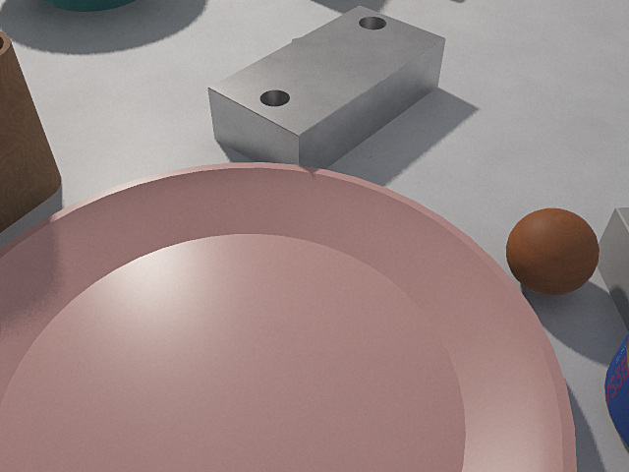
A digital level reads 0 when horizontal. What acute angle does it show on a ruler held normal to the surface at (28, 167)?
Approx. 0°.
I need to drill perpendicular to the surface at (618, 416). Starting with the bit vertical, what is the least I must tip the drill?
Approx. 90°.
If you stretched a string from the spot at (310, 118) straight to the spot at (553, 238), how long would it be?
Approx. 14.9 centimetres.
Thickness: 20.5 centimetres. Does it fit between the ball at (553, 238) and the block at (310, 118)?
No.
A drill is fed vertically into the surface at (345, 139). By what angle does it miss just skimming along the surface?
Approx. 0°.
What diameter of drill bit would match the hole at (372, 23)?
Approx. 2.0 centimetres.
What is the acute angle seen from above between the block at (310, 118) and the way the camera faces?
Approx. 41°.
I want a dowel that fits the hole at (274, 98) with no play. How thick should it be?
Approx. 1.8 centimetres.
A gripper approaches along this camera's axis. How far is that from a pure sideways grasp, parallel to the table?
Approx. 45°.
